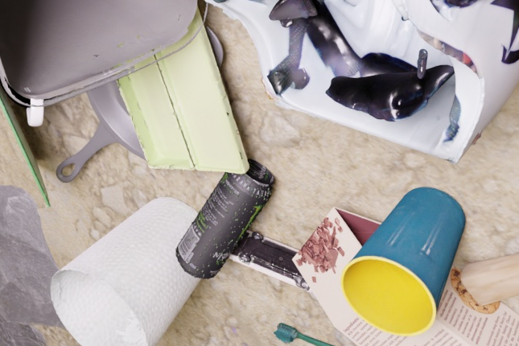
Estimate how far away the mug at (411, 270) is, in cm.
63.1
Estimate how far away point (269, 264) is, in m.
0.780
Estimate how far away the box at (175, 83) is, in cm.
73.9
